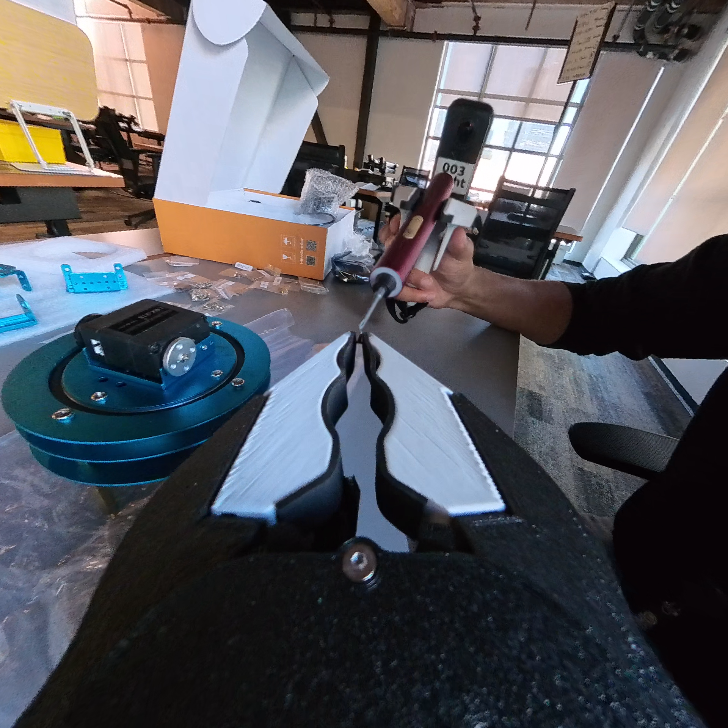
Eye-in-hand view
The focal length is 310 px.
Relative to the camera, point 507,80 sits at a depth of 189.3 in.
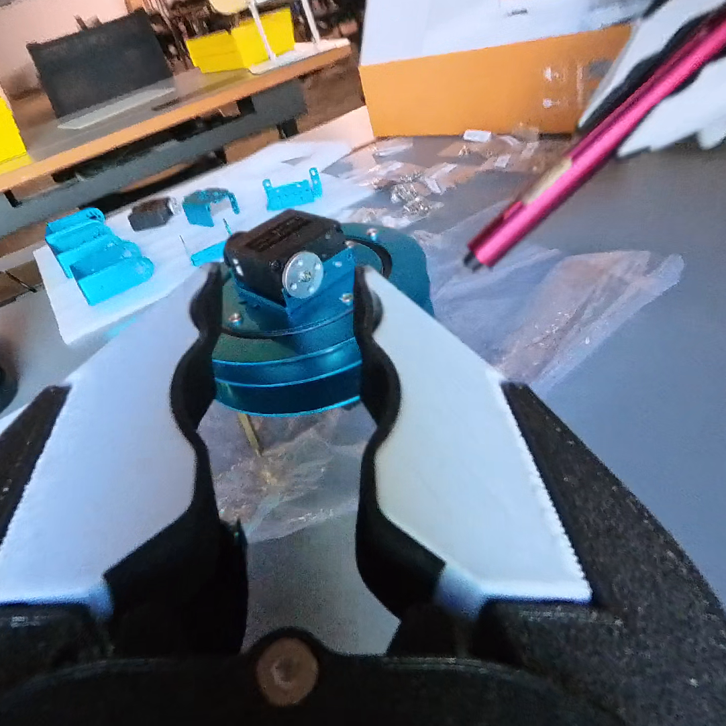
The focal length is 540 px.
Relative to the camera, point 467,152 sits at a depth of 21.2 in.
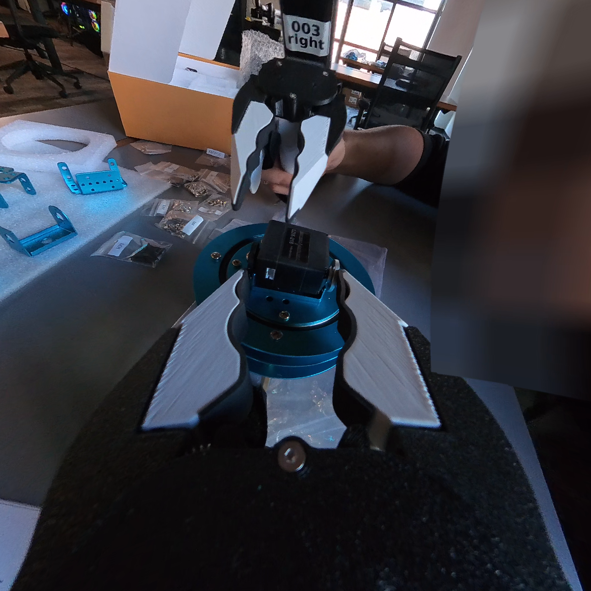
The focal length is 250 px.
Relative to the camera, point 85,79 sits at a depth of 114.3 in.
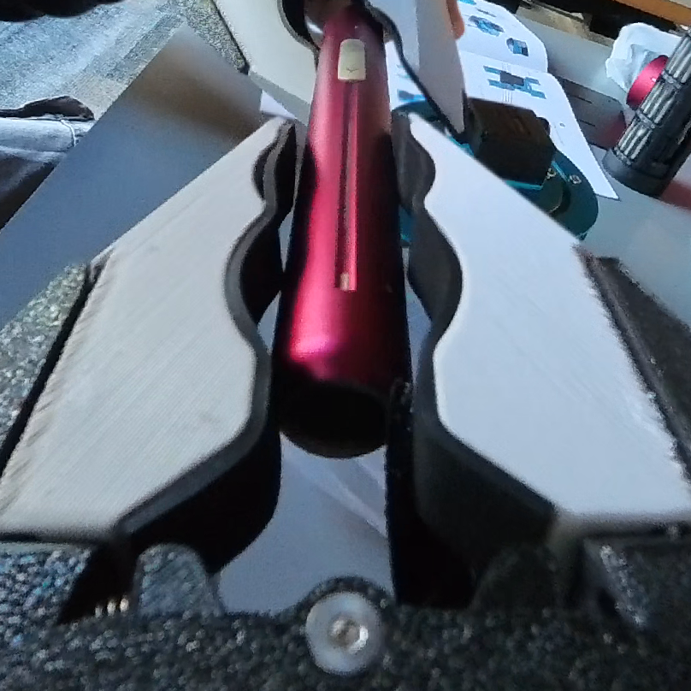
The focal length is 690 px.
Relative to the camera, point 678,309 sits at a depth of 17.6 in.
